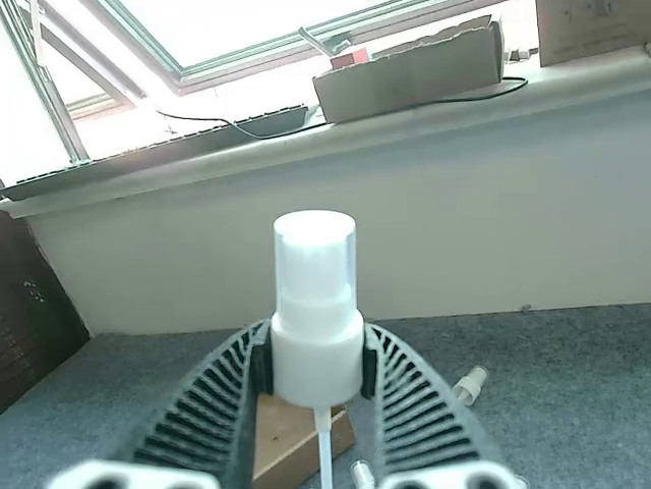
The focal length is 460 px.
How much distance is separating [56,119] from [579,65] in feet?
2.72

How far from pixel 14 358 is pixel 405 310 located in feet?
1.95

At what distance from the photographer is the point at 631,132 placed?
1.409 feet

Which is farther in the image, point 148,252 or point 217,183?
point 148,252

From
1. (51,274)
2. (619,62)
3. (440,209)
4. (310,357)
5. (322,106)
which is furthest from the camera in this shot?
(51,274)

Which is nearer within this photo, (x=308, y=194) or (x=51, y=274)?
(x=308, y=194)

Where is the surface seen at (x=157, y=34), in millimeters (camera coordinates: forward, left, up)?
(979, 383, 448)

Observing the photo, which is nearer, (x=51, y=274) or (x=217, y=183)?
(x=217, y=183)

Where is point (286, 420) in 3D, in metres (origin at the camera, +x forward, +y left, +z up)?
(0.495, 0.055, -0.188)

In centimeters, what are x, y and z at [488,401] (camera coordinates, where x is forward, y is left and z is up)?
(44.3, -14.6, -15.1)

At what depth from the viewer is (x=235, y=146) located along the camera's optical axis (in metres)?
0.53

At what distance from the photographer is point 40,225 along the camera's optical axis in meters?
0.72

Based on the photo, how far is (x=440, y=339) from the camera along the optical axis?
54.3cm

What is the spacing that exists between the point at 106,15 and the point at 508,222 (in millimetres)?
880

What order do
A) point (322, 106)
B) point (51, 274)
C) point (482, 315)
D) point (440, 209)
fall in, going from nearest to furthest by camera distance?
point (322, 106), point (440, 209), point (482, 315), point (51, 274)

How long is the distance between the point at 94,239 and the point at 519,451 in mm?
637

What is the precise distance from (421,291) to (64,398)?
0.53 m

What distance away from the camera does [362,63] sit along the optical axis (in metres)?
0.44

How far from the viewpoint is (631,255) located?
484 mm

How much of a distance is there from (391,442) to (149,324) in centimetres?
75.1

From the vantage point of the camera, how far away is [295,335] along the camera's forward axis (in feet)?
0.37

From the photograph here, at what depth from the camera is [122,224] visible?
0.67 m

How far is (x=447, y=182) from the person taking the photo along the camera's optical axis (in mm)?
502
